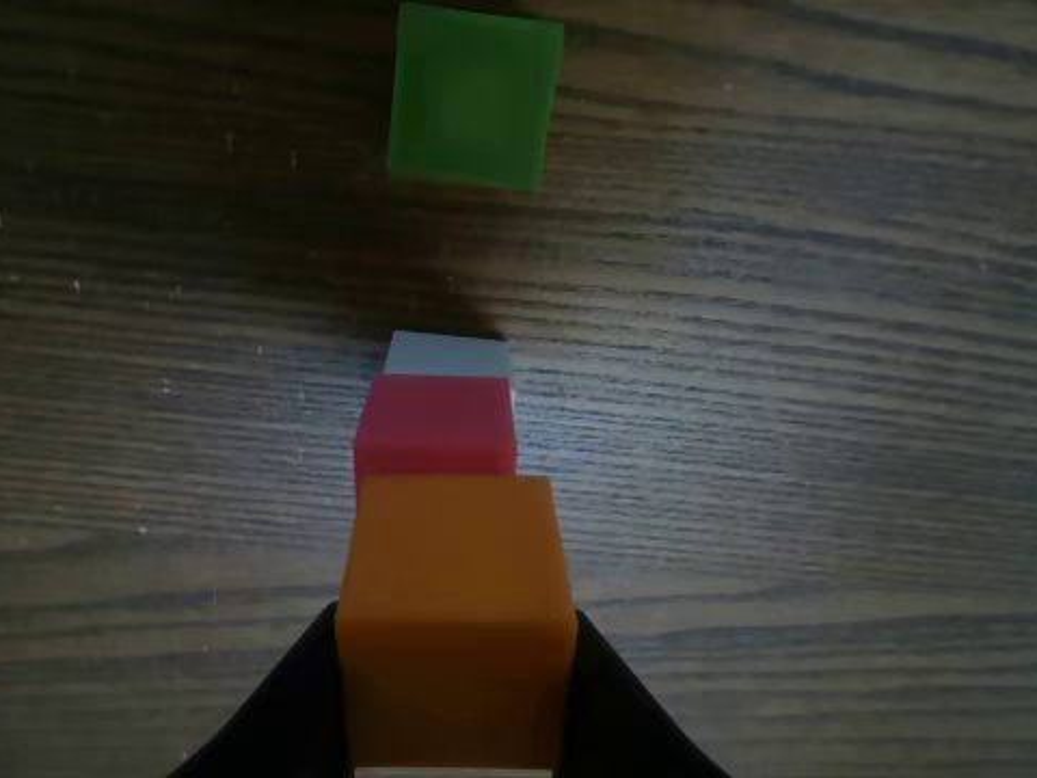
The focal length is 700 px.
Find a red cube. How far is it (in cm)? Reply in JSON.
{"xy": [439, 426], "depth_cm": 11.2}
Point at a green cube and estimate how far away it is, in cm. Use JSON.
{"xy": [476, 94], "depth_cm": 11.2}
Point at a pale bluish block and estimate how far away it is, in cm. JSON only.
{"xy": [448, 353], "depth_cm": 14.7}
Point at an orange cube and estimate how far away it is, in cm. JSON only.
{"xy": [456, 606], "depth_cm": 7.9}
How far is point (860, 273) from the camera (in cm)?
14.9
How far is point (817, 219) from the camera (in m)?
0.14
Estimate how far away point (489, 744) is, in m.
0.08
